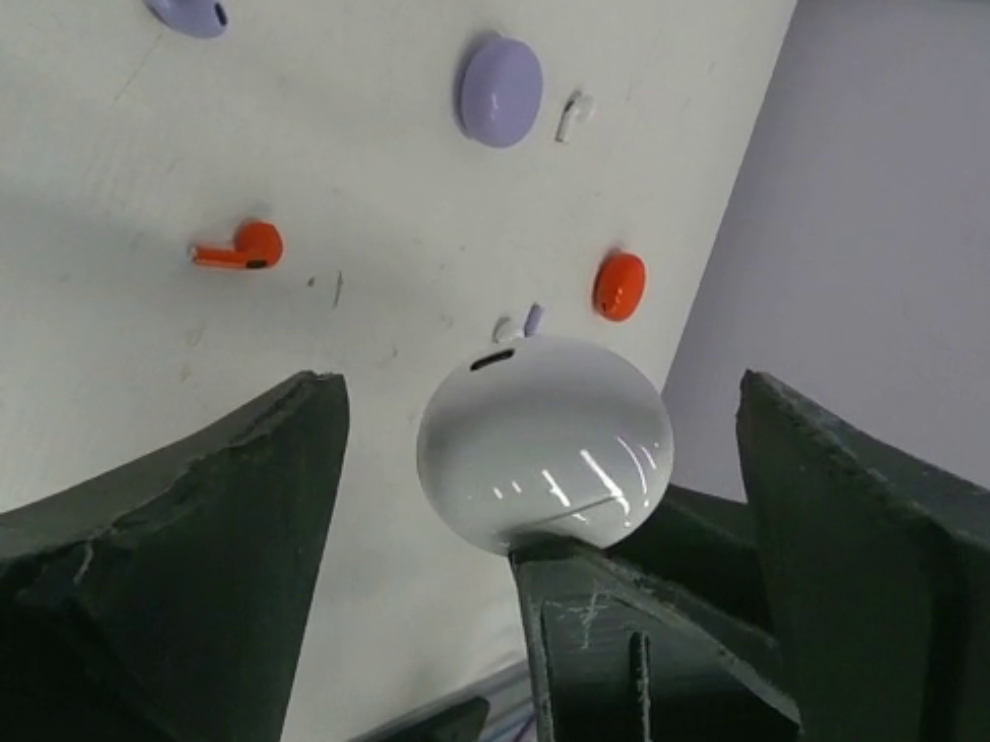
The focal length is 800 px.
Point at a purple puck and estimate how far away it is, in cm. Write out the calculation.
Pixel: (503, 72)
Edge pixels: (491, 144), (512, 39)
Span in pixels = sqrt((512 - 491)^2 + (144 - 39)^2) = 107 px
Physical span: about 4.8 cm
Depth = focal length * physical span / span in pixels = 800 * 4.8 / 107 = 35.9 cm
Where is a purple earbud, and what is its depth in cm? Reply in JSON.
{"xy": [186, 9], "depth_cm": 22.5}
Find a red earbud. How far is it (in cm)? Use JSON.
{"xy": [259, 242], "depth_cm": 27.2}
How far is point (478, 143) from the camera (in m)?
0.381
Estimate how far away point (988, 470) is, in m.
0.676
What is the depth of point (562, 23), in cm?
41.6
